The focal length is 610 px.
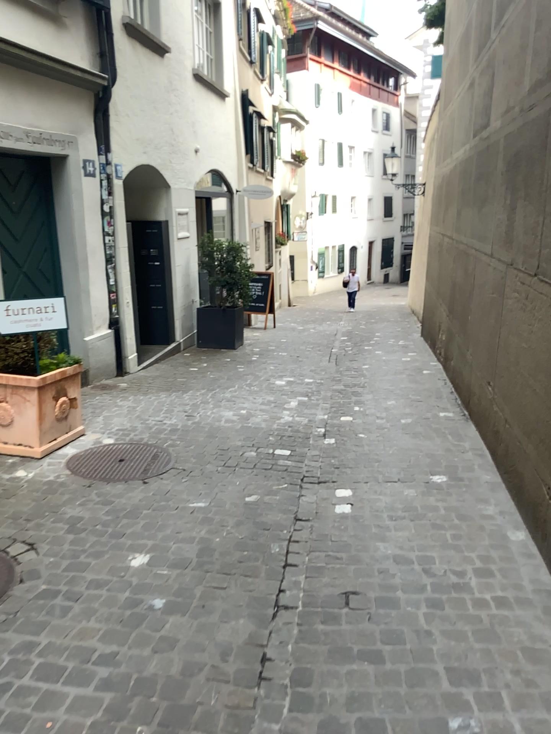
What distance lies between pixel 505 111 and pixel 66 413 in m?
3.60

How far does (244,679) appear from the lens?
6.78 ft

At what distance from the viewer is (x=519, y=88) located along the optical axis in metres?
3.69

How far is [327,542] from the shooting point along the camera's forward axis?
9.87ft

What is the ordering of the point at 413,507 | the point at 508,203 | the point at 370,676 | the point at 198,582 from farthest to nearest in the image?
the point at 508,203 → the point at 413,507 → the point at 198,582 → the point at 370,676

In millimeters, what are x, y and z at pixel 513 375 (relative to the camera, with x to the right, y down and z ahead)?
(1434, 100, 3645)

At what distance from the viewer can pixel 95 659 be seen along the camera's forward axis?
2.14 meters

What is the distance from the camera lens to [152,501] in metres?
3.45

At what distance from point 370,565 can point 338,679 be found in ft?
2.53

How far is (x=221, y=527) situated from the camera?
3.15 m

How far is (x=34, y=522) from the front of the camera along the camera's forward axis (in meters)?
3.16

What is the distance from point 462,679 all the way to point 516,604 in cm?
54

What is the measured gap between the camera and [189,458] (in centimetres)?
416

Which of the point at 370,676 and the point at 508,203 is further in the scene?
the point at 508,203

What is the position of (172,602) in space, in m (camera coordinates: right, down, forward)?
(-0.42, 0.99, 2.48)

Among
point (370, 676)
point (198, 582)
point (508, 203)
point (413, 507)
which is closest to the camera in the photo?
point (370, 676)

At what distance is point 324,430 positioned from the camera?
4.76m

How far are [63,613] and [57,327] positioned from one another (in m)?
2.25

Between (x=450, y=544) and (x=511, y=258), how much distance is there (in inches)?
74.8

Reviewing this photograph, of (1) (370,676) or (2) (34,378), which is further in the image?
(2) (34,378)

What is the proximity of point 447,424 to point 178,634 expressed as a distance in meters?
3.10

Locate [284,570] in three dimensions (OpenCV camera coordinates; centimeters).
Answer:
(4, 96, 275)
